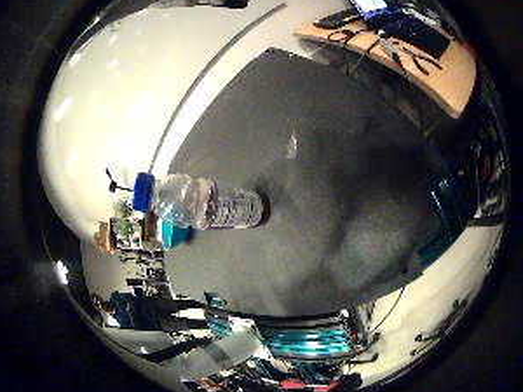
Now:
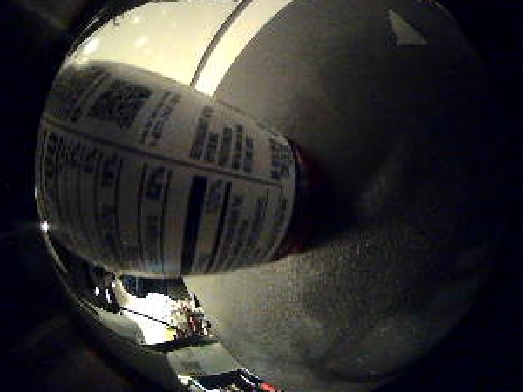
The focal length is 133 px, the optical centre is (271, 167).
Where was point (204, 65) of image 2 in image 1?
[180, 111]
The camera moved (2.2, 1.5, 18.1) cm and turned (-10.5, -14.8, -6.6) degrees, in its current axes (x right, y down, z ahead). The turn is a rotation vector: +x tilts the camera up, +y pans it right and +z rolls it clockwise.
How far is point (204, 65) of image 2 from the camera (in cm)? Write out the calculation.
Match in image 1: (180, 111)
Lens distortion: too large to triangulate
Depth by eye ~ 56.3 cm
